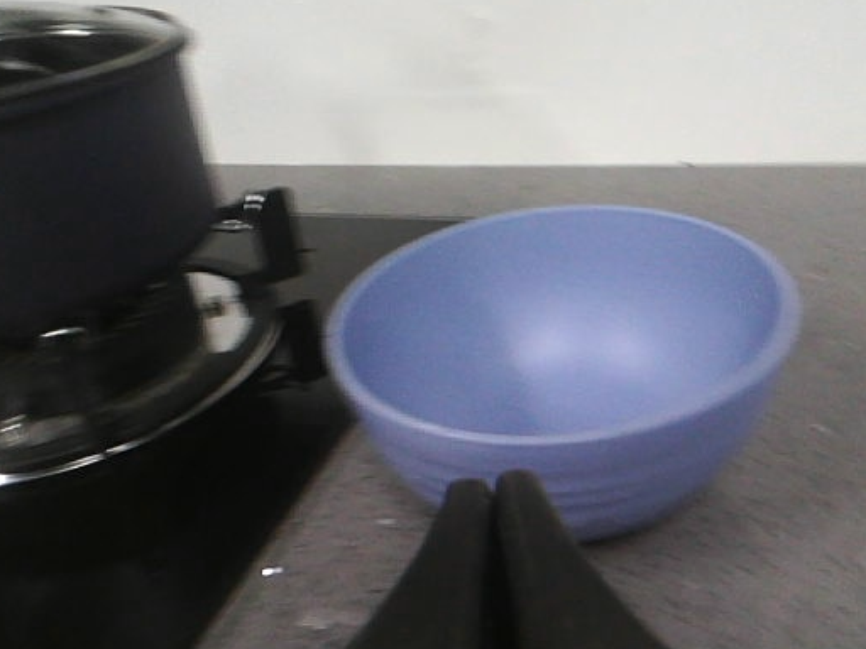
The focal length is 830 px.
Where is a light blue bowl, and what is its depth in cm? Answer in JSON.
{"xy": [596, 347], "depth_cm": 33.7}
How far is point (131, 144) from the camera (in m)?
0.31
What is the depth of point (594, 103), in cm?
54.4
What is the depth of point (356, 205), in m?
0.55
